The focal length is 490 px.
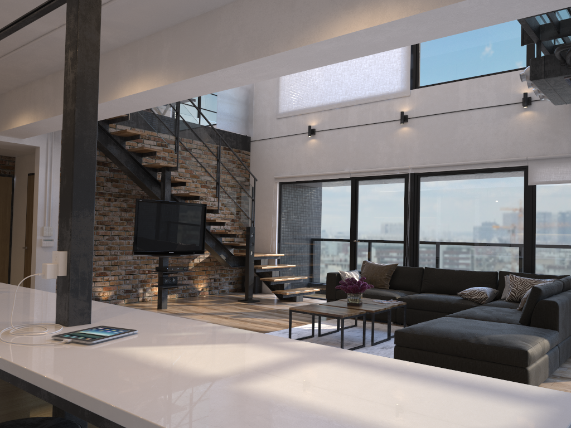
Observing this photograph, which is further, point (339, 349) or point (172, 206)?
point (172, 206)

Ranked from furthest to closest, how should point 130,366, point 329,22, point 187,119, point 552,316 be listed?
point 187,119 > point 552,316 > point 329,22 > point 130,366

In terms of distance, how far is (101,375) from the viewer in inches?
50.9

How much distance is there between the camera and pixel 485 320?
453cm

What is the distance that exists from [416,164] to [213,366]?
641 centimetres

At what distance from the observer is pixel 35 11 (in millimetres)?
2351

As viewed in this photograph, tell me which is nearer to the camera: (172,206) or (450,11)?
(450,11)

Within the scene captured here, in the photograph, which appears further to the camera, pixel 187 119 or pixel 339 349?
pixel 187 119

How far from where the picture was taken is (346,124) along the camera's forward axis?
812cm

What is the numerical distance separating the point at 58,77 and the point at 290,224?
4832 millimetres

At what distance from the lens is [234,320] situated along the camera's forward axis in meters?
6.21

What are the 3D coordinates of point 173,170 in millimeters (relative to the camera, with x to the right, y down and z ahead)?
(-1567, -720, 6930)

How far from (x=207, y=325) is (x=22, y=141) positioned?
17.7ft

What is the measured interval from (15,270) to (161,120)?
3.42 metres

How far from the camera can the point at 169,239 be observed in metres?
6.85

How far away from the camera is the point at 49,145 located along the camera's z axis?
6501 mm

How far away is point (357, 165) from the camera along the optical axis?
796cm

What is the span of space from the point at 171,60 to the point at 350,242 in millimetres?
4940

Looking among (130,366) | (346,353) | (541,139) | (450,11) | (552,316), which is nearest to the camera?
(130,366)

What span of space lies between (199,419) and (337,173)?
7.31m

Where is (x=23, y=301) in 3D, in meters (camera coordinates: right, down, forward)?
(-1.37, 0.42, 2.58)

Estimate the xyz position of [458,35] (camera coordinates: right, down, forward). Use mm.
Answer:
(2469, -2649, 7050)

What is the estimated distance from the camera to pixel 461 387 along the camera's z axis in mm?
1268
